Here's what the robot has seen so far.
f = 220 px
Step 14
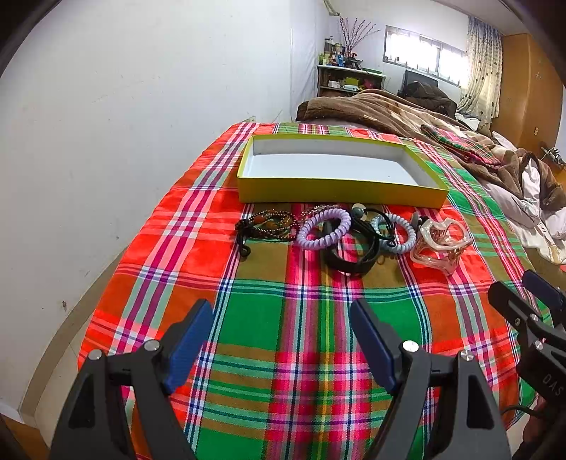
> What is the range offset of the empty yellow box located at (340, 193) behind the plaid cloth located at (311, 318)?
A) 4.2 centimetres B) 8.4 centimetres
B) 8.4 centimetres
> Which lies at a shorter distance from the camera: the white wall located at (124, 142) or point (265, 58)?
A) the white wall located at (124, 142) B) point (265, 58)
A) the white wall located at (124, 142)
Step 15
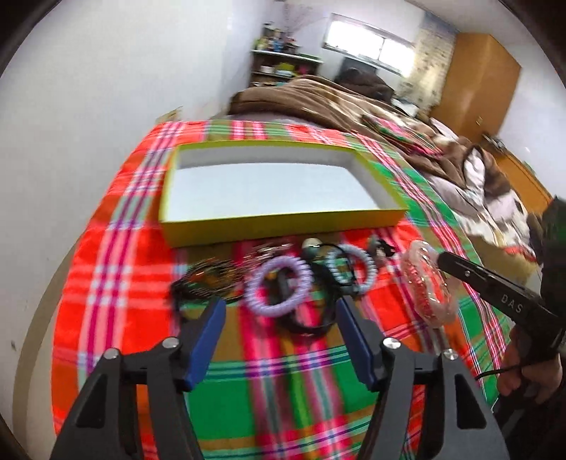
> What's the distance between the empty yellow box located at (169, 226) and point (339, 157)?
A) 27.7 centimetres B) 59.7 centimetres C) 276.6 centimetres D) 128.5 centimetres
A) 27.7 centimetres
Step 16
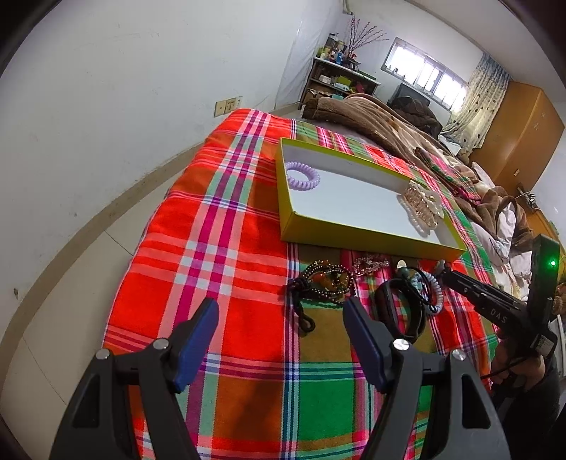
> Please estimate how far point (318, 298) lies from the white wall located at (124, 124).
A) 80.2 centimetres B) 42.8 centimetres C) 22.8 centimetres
A) 80.2 centimetres
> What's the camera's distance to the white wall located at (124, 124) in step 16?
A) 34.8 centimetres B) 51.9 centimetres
B) 51.9 centimetres
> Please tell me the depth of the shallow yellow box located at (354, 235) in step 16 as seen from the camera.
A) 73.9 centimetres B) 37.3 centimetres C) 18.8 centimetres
C) 18.8 centimetres
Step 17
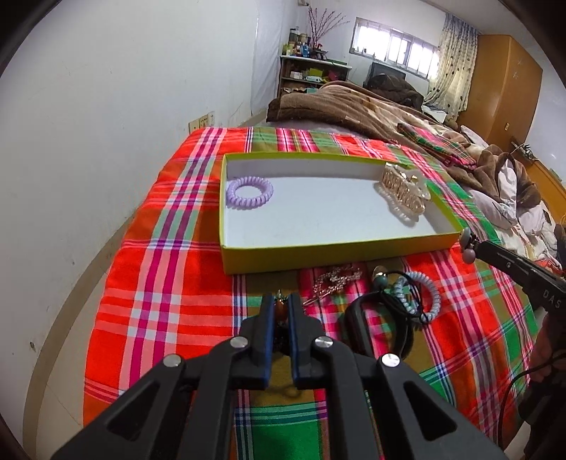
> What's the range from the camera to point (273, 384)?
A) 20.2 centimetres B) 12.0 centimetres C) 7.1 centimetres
B) 12.0 centimetres
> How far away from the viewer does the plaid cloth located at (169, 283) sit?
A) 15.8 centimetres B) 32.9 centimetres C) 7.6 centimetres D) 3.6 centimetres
A) 15.8 centimetres
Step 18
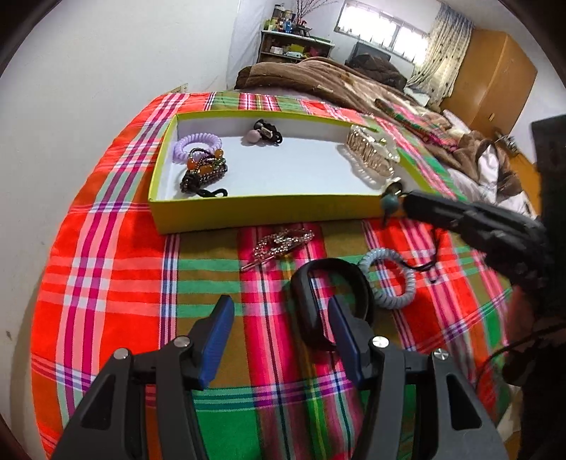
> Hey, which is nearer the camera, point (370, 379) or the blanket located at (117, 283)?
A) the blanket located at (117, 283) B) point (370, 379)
B) point (370, 379)
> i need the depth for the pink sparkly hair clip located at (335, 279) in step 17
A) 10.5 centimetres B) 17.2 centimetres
B) 17.2 centimetres
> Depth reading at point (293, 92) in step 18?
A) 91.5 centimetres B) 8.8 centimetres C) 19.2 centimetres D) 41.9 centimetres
D) 41.9 centimetres
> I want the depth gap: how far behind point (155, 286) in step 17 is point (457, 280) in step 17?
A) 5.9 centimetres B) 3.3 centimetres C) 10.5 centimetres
B) 3.3 centimetres
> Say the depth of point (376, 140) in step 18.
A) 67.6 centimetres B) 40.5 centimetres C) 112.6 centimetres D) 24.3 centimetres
D) 24.3 centimetres
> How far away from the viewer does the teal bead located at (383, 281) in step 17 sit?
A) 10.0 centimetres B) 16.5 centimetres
B) 16.5 centimetres
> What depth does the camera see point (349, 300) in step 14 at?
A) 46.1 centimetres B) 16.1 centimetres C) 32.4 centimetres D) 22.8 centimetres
B) 16.1 centimetres
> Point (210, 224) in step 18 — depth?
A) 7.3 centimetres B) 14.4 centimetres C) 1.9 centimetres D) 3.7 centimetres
B) 14.4 centimetres
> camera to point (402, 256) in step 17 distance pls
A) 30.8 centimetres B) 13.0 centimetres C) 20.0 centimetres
C) 20.0 centimetres
